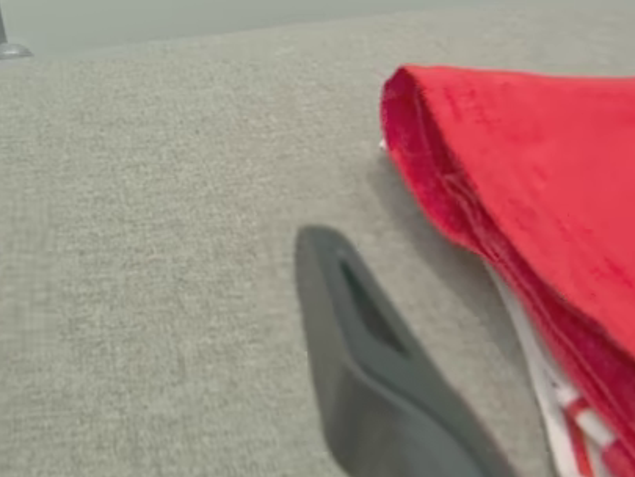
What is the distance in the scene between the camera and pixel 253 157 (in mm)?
269

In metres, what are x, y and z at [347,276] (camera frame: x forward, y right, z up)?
(0.097, 0.003, -0.004)

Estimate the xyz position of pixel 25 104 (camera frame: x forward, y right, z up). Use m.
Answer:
(0.303, -0.121, 0.057)

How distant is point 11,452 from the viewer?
0.167m

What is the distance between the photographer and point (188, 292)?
212 mm

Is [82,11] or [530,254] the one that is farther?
[82,11]

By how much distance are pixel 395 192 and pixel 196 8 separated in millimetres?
446

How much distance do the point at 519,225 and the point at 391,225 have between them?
2.02 inches

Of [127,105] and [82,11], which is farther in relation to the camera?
[82,11]

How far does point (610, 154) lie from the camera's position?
21.9 cm

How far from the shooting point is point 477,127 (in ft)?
0.718

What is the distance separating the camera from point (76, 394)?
181 mm

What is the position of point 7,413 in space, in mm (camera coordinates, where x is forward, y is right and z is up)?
(174, -73, -42)

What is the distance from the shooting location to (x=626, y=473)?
0.167 meters

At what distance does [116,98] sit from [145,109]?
0.058 ft

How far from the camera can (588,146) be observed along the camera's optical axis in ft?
0.723

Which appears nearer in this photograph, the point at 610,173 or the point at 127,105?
the point at 610,173

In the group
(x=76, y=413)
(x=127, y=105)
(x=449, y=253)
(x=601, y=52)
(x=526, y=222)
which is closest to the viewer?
(x=76, y=413)

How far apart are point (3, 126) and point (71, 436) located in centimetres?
15.8

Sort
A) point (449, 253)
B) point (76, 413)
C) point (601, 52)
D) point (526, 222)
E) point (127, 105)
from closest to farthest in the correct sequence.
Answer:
point (76, 413), point (526, 222), point (449, 253), point (127, 105), point (601, 52)

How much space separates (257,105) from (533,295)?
0.488 feet

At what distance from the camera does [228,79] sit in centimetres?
32.6

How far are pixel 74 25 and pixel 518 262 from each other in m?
0.533
